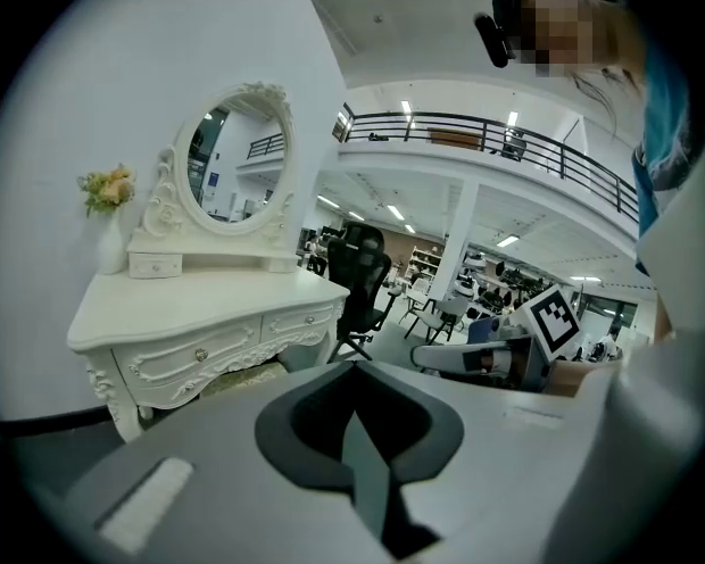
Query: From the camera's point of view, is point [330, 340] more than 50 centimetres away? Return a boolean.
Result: True
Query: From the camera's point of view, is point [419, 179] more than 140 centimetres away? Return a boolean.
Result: True
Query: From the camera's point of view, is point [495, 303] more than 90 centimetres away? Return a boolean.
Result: True
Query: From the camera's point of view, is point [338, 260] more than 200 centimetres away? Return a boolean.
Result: False
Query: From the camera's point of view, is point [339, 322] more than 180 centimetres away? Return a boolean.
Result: False
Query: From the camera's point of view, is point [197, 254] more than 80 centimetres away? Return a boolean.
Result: False
